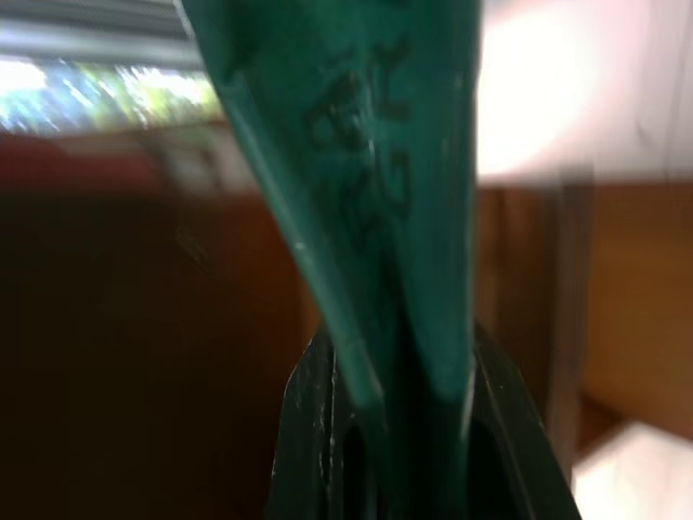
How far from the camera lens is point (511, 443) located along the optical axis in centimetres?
6.4

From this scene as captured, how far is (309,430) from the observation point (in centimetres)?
6.5

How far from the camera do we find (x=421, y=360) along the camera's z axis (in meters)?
0.063

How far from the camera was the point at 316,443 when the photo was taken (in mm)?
64

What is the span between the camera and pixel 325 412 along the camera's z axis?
67 mm

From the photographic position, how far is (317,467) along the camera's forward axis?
0.061 metres

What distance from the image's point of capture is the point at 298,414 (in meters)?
0.068
